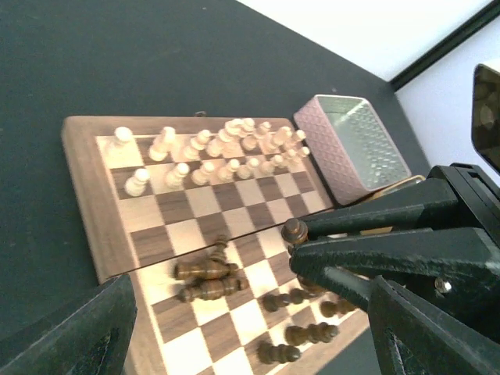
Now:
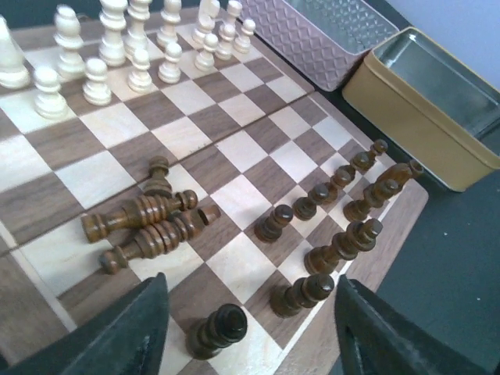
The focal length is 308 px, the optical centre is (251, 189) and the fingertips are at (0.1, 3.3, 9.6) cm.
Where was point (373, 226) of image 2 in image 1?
[333, 330]
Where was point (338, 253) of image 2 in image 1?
[308, 336]
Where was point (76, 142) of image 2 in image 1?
[180, 208]
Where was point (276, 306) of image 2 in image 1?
[261, 354]
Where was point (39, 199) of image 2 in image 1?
[155, 241]
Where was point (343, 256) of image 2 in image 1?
[310, 339]
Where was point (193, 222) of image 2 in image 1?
[233, 286]
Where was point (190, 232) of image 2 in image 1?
[230, 292]
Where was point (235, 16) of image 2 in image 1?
[298, 141]
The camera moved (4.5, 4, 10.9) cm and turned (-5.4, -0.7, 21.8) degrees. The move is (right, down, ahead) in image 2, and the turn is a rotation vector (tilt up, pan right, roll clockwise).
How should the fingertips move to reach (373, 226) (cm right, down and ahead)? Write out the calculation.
In image 1: (333, 330)
Lens distortion: small
Without the rotation = (333, 330) rotated by (5.4, 0.7, -21.8) degrees = (374, 258)
Parallax in y = 258 − 226 = 32 px
Pixels from centre = 258 − 189 = 69 px
Depth = (focal length × move down − pixels from centre × move ahead) / parallax = (308 × 4 − 69 × 10.9) / 32 = (1232 − 752.1) / 32 = 479.9 / 32 = 15.0 cm
Right of the camera = (x − centre x) × depth / focal length = (373 − 251) × 15.0 / 308 = 5.9 cm
Down from the camera = (y − centre y) × depth / focal length = (226 − 189) × 15.0 / 308 = 1.8 cm
From the fingertips = (right, down, depth) − fingertips = (5.9, 1.8, 15.0) − (0.1, 3.3, 9.6) = (5.8, -1.5, 5.4) cm
Would closing now pinch that exact spot? no
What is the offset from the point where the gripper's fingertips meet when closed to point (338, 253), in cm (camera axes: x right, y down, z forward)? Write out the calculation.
In image 1: (308, 336)
Lens distortion: small
Without the rotation = (308, 336) rotated by (5.4, 0.7, -21.8) degrees = (353, 272)
Parallax in y = 272 − 253 = 19 px
Pixels from centre = 272 − 189 = 83 px
Depth = (focal length × move down − pixels from centre × move ahead) / parallax = (308 × 4 − 83 × 10.9) / 19 = (1232 − 904.7) / 19 = 327.3 / 19 = 17.2 cm
Right of the camera = (x − centre x) × depth / focal length = (338 − 251) × 17.2 / 308 = 4.9 cm
Down from the camera = (y − centre y) × depth / focal length = (253 − 189) × 17.2 / 308 = 3.6 cm
From the fingertips = (right, down, depth) − fingertips = (4.9, 3.6, 17.2) − (0.1, 3.3, 9.6) = (4.8, 0.3, 7.6) cm
Would closing now pinch that exact spot? no
